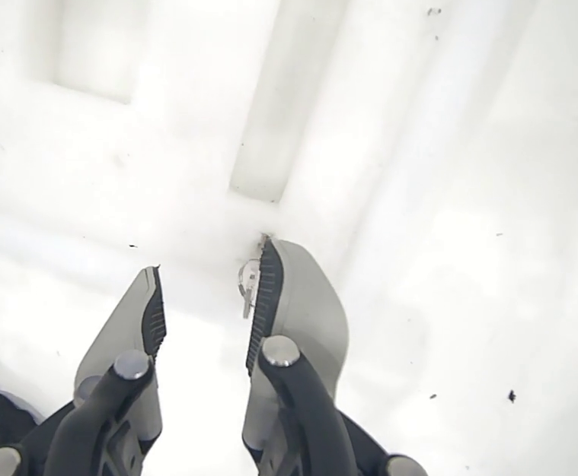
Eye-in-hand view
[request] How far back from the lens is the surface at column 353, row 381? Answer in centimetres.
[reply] Roughly 22.0 cm.
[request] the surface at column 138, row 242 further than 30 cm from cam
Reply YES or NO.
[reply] NO.
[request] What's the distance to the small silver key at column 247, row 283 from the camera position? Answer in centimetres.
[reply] Roughly 16.4 cm.
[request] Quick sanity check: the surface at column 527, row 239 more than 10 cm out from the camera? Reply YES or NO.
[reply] YES.
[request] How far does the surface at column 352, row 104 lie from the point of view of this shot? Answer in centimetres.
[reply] Roughly 14.6 cm.
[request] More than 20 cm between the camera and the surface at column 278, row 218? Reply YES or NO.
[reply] NO.
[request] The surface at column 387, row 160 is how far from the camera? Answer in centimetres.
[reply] Roughly 15.1 cm.
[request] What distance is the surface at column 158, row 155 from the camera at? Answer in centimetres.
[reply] Roughly 14.9 cm.
